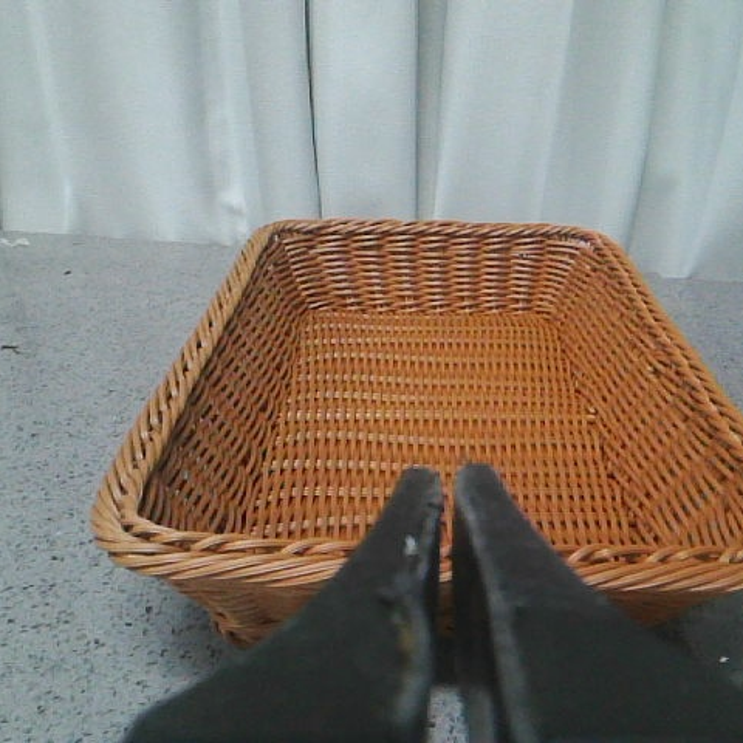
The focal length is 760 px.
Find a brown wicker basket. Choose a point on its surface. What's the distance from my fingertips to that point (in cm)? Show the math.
Where the fingertips would meet: pixel (442, 557), depth ≈ 11.6 cm
Brown wicker basket: pixel (359, 352), depth ≈ 47.0 cm
Ahead = object depth − fingertip depth = 47.0 − 11.6 = 35.4 cm
Right of the fingertips ≈ -5.2 cm
Down from the fingertips ≈ -2.6 cm
Straight-line distance = √(ahead² + right² + down²) = √(35.4² + (-5.2)² + (-2.6)²) = 35.9 cm
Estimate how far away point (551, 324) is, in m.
0.519
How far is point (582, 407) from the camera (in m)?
0.422
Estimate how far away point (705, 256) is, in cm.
64.8
